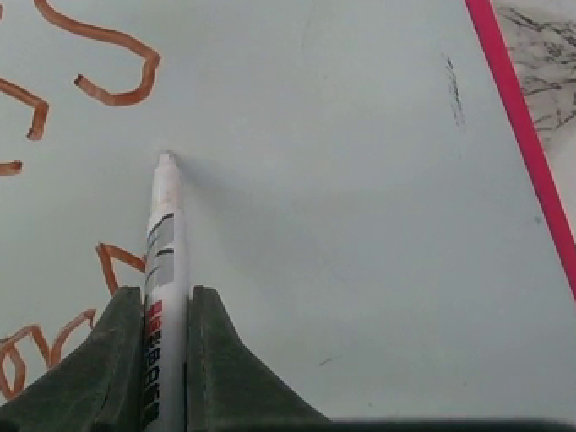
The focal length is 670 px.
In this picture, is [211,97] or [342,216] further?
[342,216]

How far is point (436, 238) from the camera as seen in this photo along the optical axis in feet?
0.713

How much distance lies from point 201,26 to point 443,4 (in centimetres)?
6.7

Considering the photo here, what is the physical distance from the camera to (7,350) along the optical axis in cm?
20.1

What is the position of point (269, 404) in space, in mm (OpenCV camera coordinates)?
(-3, 24, 85)

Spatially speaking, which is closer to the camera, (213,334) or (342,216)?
(213,334)

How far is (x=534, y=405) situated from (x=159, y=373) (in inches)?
7.39

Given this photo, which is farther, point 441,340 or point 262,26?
point 441,340

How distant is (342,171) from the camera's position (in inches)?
7.92

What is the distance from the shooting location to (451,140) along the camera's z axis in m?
0.205

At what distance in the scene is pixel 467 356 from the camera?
239mm

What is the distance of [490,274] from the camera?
22.7 centimetres

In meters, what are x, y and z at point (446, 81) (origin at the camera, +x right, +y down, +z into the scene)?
(0.045, -0.039, 0.198)

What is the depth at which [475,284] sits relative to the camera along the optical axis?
0.227 metres

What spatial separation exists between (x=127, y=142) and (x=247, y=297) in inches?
2.49

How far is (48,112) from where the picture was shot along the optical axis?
0.576ft

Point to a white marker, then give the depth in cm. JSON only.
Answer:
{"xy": [159, 252], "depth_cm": 14.9}

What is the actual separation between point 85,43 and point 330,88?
2.71 inches
